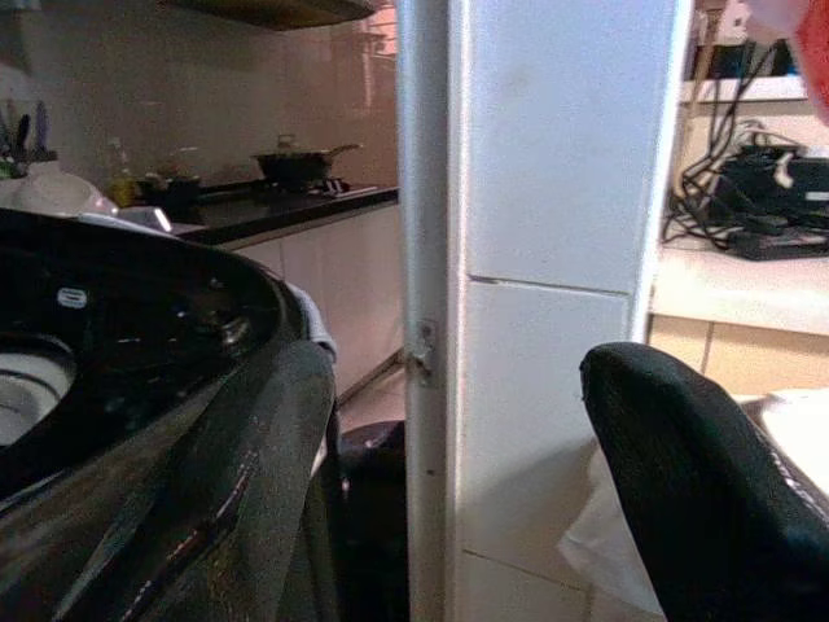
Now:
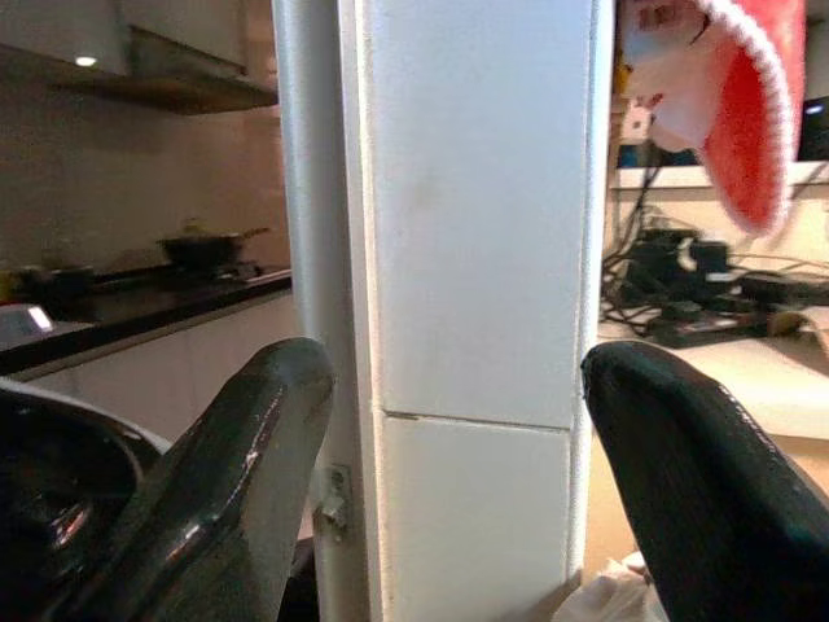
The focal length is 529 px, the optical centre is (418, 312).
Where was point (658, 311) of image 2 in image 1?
[743, 227]
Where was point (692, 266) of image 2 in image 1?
[788, 183]
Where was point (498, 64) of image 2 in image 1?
out of view
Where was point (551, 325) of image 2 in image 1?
[620, 201]
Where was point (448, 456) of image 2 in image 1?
[522, 318]
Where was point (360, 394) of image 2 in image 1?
[450, 260]
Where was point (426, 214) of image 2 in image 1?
[515, 99]
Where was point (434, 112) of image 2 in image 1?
[528, 4]
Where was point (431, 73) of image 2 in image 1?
out of view
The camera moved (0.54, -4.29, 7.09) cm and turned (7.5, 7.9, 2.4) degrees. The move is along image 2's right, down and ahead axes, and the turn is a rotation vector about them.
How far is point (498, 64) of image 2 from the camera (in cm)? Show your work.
In image 1: out of view, so can't triangulate
Depth: about 29.6 cm
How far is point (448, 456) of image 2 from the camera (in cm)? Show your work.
In image 1: (522, 318)
Lens distortion: small
Corrected for the turn = (522, 318) rotated by (-7.5, -7.9, -2.4) degrees = (450, 384)
Disparity in y = 384 - 456 = -72 px
Pixels from centre = 384 - 312 = 72 px
Depth = (focal length * move down - pixels from centre * move ahead) / disparity = (529 * (-4.29) - 72 * 7.09) / (-72) = (-2269.41 - 510.48) / (-72) = -2779.89 / (-72) = 38.6 cm
